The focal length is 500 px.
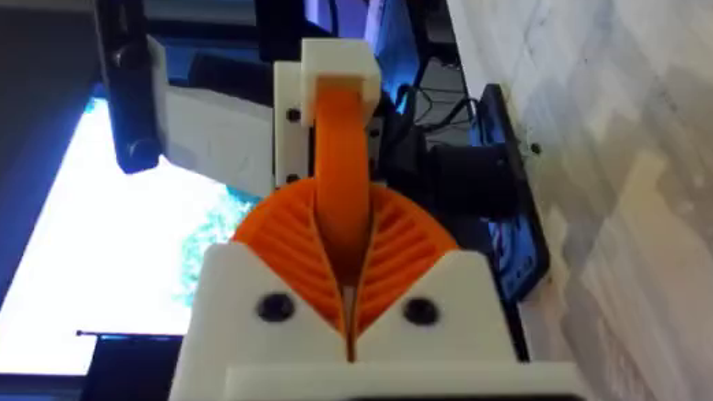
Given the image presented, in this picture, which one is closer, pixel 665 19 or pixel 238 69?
pixel 665 19

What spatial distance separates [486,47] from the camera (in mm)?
523

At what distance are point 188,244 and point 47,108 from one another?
1295 millimetres

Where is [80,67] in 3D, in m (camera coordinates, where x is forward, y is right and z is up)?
(3.313, -1.883, 0.905)

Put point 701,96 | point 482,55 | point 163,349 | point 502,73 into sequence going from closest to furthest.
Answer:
1. point 701,96
2. point 502,73
3. point 482,55
4. point 163,349

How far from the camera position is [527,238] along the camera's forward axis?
1.268 ft

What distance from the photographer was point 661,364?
0.25 meters

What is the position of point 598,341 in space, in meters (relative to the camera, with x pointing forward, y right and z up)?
(0.304, 0.142, -0.083)

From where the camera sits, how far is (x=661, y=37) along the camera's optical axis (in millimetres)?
256

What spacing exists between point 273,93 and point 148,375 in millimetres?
1803

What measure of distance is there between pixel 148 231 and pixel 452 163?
2.73 m

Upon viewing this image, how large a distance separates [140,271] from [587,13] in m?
2.77

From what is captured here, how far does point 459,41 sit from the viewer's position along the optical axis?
0.62m

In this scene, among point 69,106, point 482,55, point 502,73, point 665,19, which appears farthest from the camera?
point 69,106

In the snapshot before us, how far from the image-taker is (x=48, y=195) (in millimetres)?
2736

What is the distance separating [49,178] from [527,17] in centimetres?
303.7

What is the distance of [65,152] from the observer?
9.541 ft

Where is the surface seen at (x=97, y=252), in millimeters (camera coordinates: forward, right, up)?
(2698, -1409, -283)

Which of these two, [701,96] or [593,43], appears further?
[593,43]

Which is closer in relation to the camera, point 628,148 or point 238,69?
point 628,148

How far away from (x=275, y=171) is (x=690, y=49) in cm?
21.5

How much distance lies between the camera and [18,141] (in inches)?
113.23

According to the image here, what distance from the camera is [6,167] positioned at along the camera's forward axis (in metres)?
2.77
